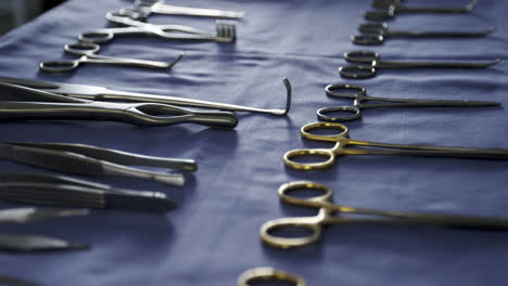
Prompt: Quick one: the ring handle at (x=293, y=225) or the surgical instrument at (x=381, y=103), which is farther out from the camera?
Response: the surgical instrument

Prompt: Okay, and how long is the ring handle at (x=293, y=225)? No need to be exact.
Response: ~3 cm

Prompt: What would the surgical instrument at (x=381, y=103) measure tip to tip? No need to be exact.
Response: ~13 cm

